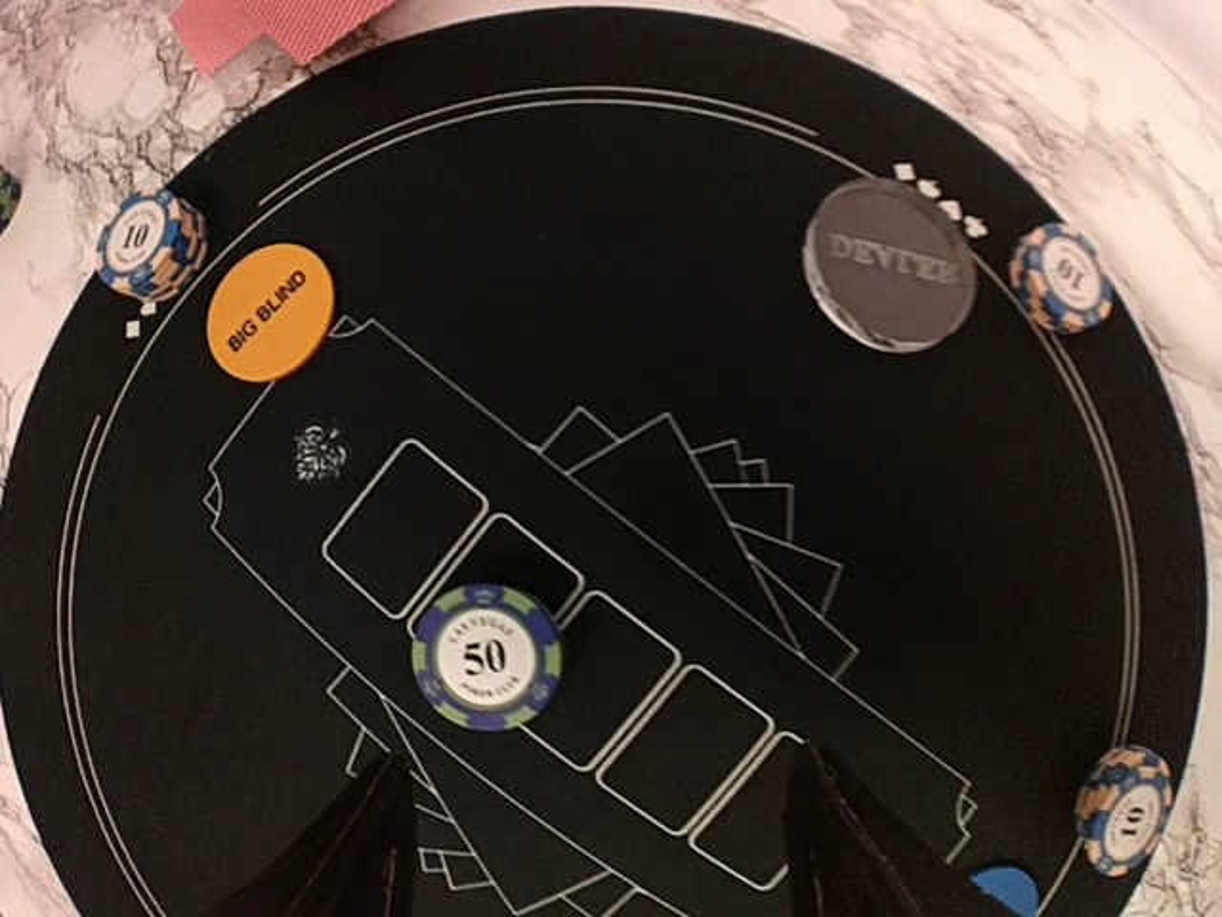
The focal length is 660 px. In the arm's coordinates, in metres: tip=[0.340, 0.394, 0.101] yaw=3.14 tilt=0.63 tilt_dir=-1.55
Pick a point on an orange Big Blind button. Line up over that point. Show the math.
Orange Big Blind button: pixel (273, 304)
Going straight down, the gripper lands at: (605, 689)
Error right in the picture ≈ -0.108 m
Error up in the picture ≈ 0.120 m
Picture right, in the arm's axes = (cos(yaw), sin(yaw)) = (cos(3.14), sin(3.14)) = (-1.000, 0.002)
Picture up, in the arm's axes = (-sin(yaw), cos(yaw)) = (-0.002, -1.000)
Move = error right · picture right + error up · picture up = -0.108 · (-1.000, 0.002) + 0.120 · (-0.002, -1.000) = (0.108, -0.120) m
Target = tip + move = (0.340, 0.394) + (0.108, -0.120) = (0.448, 0.274) m
Distance to move = √(0.108² + (-0.120)²) = 0.161 m
Lined up before moving (within 0.02 m)? 0.161 ≥ 0.02, so no
